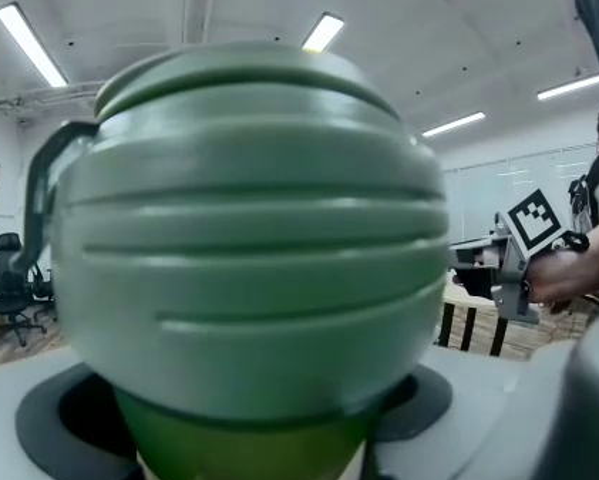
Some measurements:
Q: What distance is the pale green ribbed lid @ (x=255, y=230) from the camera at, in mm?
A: 90 mm
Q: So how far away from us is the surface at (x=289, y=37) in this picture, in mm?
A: 2233 mm
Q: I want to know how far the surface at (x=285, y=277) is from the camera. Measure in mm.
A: 93 mm
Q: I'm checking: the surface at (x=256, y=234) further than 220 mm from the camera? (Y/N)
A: N
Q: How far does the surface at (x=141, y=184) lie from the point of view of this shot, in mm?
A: 79 mm
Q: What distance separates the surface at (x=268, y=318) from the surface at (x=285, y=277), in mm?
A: 20 mm
